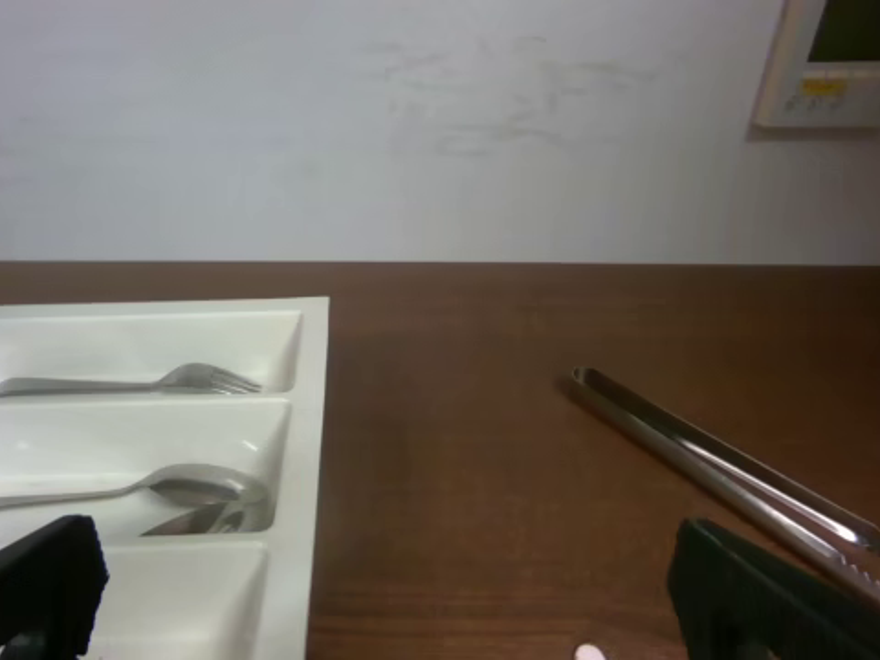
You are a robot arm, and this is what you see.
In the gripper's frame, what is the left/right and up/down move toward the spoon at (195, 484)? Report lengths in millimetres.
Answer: 104 millimetres to the left and 145 millimetres down
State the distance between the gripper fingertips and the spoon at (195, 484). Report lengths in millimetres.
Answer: 261 millimetres
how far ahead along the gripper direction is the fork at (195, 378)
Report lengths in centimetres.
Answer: 29.8 centimetres
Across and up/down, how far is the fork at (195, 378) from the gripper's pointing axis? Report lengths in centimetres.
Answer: 13.3 centimetres to the left and 13.8 centimetres down
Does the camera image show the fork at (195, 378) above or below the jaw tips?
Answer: above
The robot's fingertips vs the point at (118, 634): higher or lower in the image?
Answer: higher
